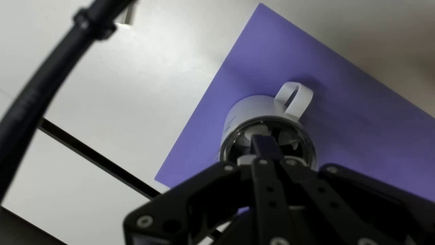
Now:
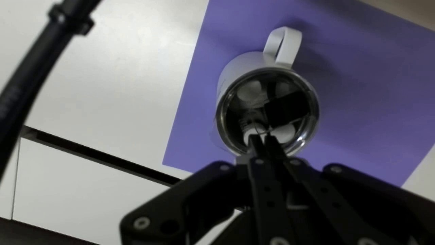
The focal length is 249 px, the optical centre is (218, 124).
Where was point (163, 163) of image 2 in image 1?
[155, 178]
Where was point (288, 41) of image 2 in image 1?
[300, 97]
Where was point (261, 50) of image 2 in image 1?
[273, 96]
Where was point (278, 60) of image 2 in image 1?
[287, 112]
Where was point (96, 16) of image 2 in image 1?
[130, 31]
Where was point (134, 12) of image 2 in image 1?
[166, 35]
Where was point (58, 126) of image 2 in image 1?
[65, 119]
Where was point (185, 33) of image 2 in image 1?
[207, 64]
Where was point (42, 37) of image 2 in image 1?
moved
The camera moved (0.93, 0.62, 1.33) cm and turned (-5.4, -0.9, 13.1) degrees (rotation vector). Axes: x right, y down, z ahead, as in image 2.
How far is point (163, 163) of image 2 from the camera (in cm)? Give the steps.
Match in image 1: (155, 178)
Lens distortion: small
Corrected for the turn = (155, 178) rotated by (5.4, 0.9, -13.1) degrees = (171, 166)
Parallax in x = 171 - 163 = 8 px, too small to triangulate
Depth ≈ 34.3 cm
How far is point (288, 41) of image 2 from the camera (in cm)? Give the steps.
Match in image 1: (300, 97)
Lens distortion: small
Corrected for the turn = (300, 97) rotated by (5.4, 0.9, -13.1) degrees = (295, 54)
Parallax in y = 54 - 41 = 13 px
Pixels from centre = 54 - 124 = -70 px
Depth = (focal length × move down - pixels from centre × move ahead) / parallax = (249 × 0.62 - (-70) × 1.33) / 13 = (154.38 - (-93.1)) / 13 = 247.48 / 13 = 19.0 cm
